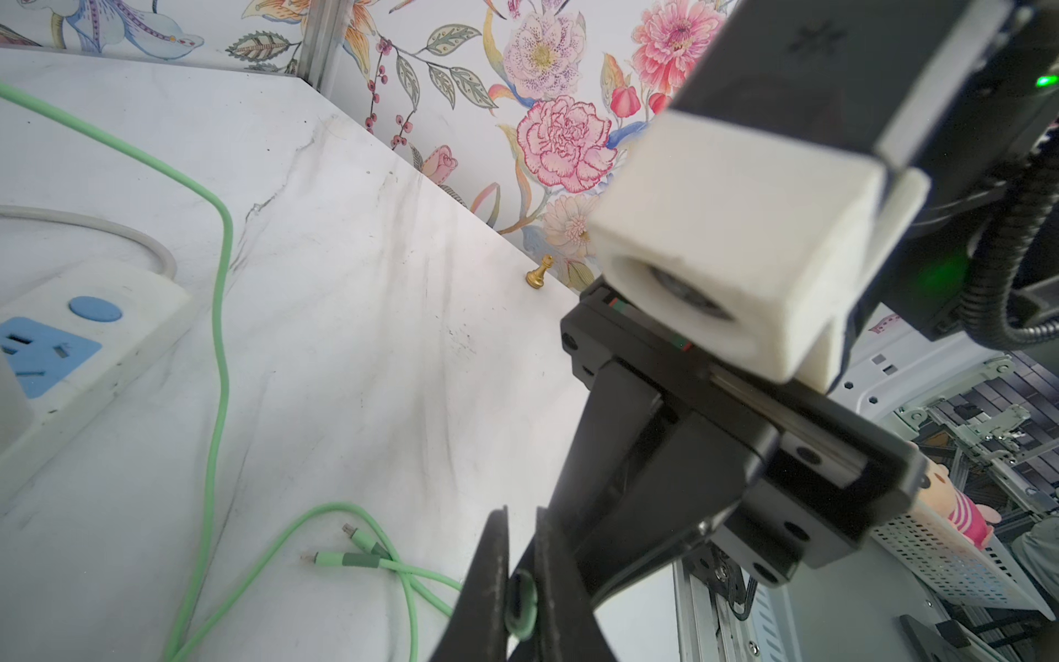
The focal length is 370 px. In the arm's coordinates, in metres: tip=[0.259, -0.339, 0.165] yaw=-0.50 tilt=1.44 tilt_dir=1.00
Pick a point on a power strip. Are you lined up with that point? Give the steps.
Power strip: pixel (86, 332)
Where the gripper would land, going straight down: below the image
Offset right in the image ≈ -0.178 m
Offset up in the image ≈ 0.099 m
Image right, in the arm's axes = (cos(yaw), sin(yaw)) = (cos(-0.50), sin(-0.50)) = (0.878, -0.479)
Image up, in the arm's axes = (-sin(yaw), cos(yaw)) = (0.479, 0.878)
Move = offset right · image right + offset up · image up = -0.178 · (0.878, -0.479) + 0.099 · (0.479, 0.878) = (-0.109, 0.172) m
Goal = tip + move = (0.259, -0.339) + (-0.109, 0.172) = (0.150, -0.167) m
Distance to move = √((-0.109)² + 0.172²) = 0.204 m
Lined up (within 0.02 m)? 0.204 ≥ 0.02, so no
